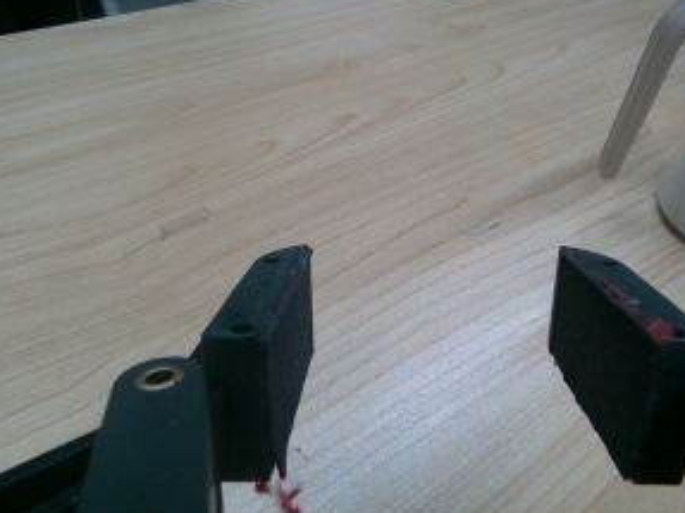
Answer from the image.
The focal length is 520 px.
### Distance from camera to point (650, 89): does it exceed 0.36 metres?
no

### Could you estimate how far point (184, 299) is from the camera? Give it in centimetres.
It's roughly 19.2 centimetres from the lens.

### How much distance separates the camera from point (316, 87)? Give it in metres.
Estimated at 0.315 metres.

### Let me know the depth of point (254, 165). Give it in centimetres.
Its depth is about 25.5 centimetres.

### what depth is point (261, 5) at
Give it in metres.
0.424 metres, roughly.

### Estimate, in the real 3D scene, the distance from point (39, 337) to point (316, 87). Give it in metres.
Close to 0.205 metres.

